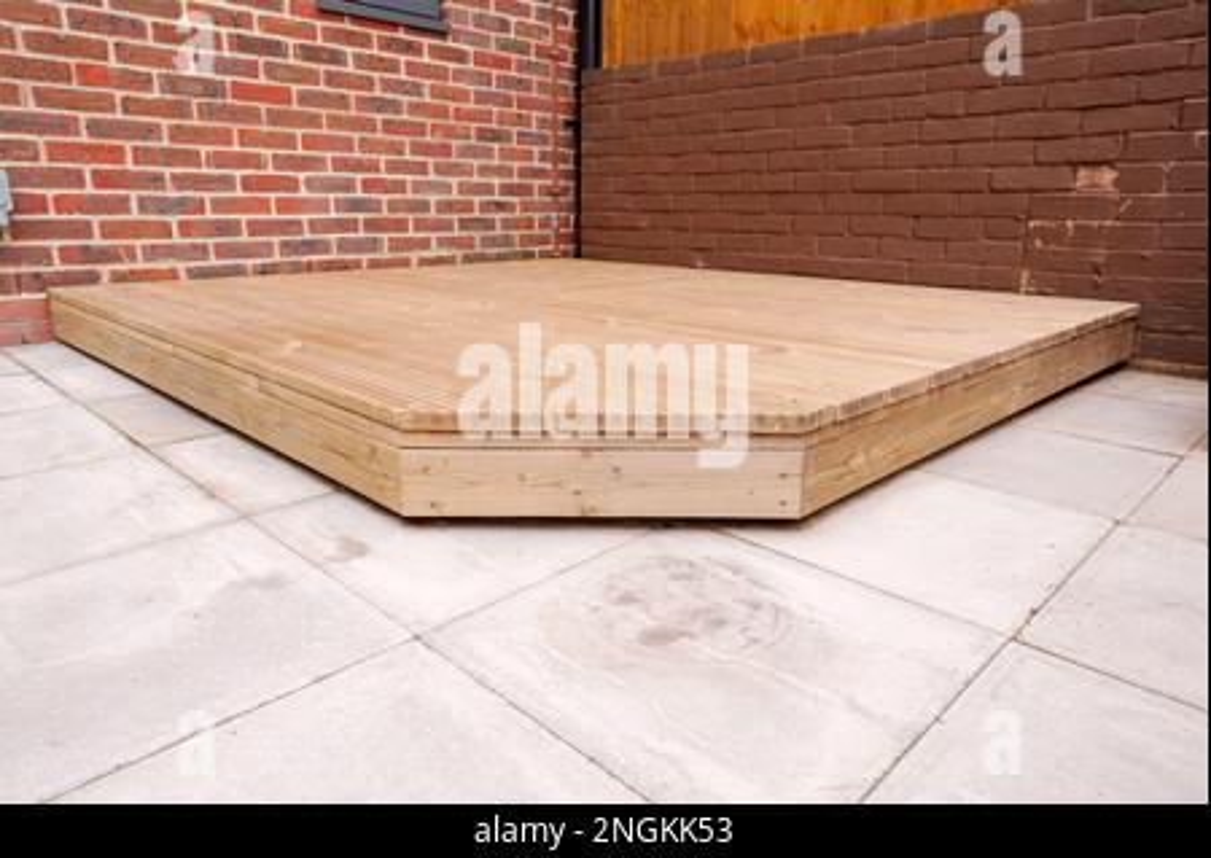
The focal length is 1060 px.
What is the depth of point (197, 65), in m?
2.628
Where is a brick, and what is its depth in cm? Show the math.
Position in the image: (1139, 60)
Edges: (1091, 65), (1188, 52)
Size in the image = √((1188 − 1091)² + (65 − 52)²) = 98 px
Actual size ≈ 21.1 cm
Distance from the camera = focal length × actual size / size in the image = 1060 × 21.1 / 98 = 228.2 cm
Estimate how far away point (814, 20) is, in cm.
289.3
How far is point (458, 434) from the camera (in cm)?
138.3
